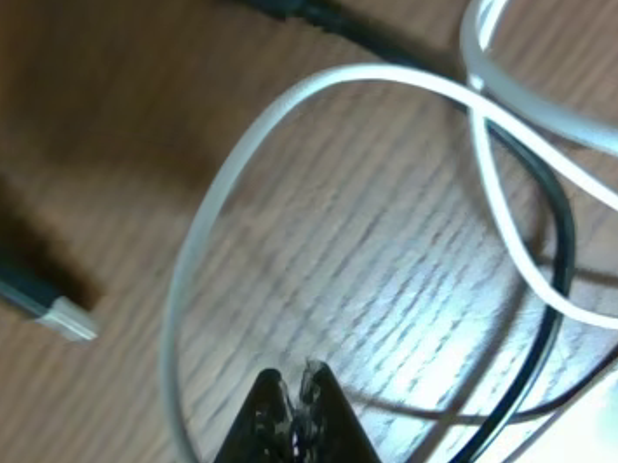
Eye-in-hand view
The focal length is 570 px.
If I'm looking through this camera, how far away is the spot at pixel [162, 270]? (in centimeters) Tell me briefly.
From where the picture was taken, the spot at pixel [162, 270] is about 13.7 centimeters away.
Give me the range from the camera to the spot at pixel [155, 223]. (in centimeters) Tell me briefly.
The depth of the spot at pixel [155, 223] is 13.3 centimeters.
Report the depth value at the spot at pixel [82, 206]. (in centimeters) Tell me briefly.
In this image, the depth of the spot at pixel [82, 206] is roughly 13.1 centimeters.
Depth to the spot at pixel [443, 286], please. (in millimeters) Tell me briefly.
The depth of the spot at pixel [443, 286] is 143 millimeters.
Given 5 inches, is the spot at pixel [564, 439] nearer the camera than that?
Nope.
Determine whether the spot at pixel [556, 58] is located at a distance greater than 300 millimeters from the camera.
Nope.
